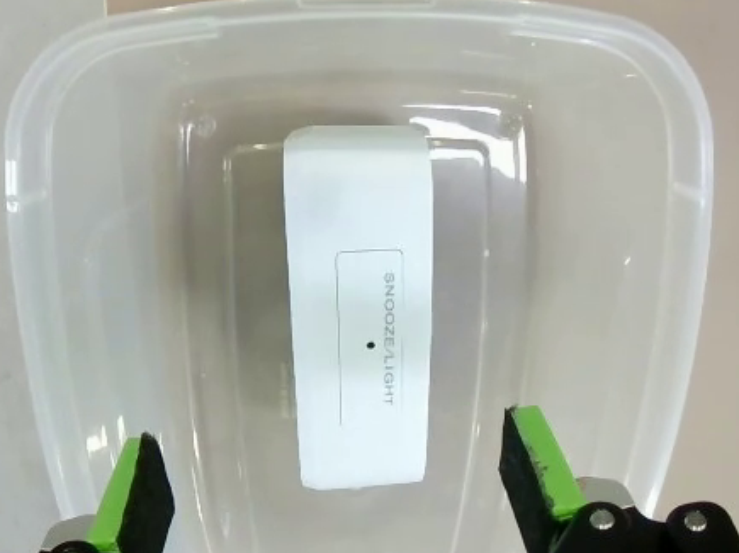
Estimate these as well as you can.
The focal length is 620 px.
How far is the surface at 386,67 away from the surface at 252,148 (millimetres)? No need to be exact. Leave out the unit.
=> 67
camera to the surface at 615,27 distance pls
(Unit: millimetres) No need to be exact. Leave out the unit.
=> 147
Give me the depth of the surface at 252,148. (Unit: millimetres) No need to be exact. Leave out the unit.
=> 254
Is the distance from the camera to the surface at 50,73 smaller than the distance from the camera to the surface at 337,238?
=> yep
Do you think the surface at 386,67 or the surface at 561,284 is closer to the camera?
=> surface at 386,67
